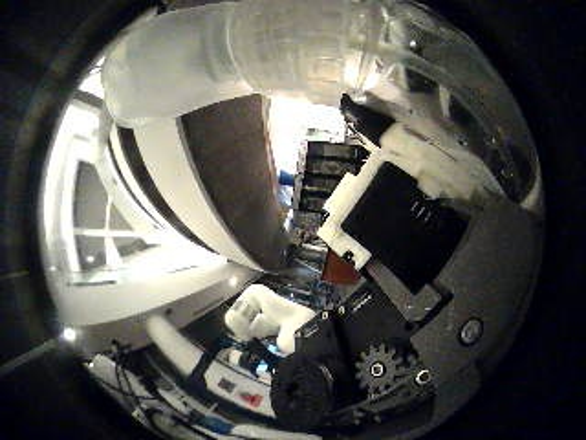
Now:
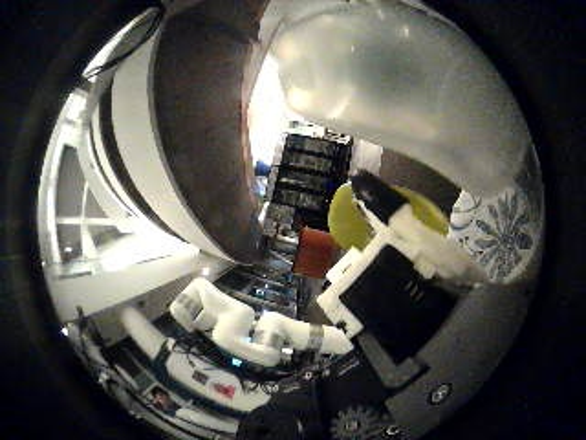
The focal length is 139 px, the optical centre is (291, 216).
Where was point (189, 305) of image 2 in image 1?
[247, 312]
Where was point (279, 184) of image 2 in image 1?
[304, 191]
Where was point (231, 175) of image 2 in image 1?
[258, 184]
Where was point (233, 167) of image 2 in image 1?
[259, 177]
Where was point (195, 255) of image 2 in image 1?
[223, 265]
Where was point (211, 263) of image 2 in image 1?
[239, 272]
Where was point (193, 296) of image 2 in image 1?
[250, 302]
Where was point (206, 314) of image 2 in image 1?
[263, 320]
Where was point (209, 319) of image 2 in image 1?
[268, 325]
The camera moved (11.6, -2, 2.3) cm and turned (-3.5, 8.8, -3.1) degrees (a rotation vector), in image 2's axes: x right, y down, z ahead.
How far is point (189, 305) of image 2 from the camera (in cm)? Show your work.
Same point in image 1: (247, 312)
Lens distortion: too large to triangulate
Depth ≈ 32.5 cm
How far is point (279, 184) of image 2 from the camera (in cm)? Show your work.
Same point in image 1: (304, 191)
Lens distortion: small
Without the rotation = (304, 191) rotated by (3.5, -8.8, 3.1) degrees = (284, 182)
Disparity in x = 284 − 279 = 5 px, too small to triangulate
Depth ≈ 331.7 cm
